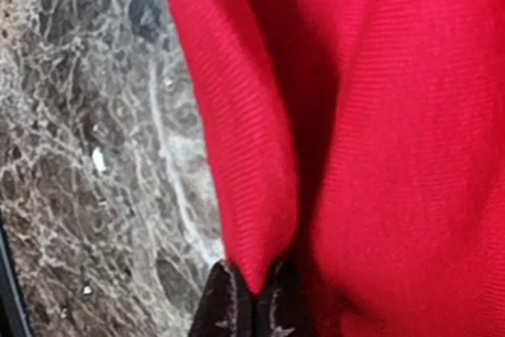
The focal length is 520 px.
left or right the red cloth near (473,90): right
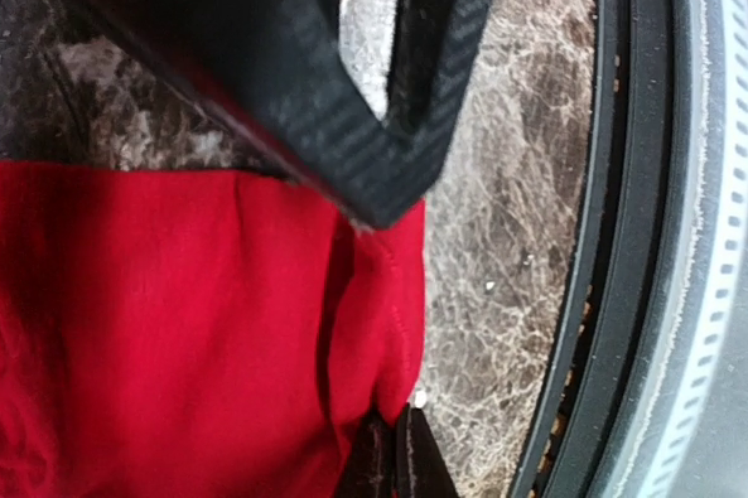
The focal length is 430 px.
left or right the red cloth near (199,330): left
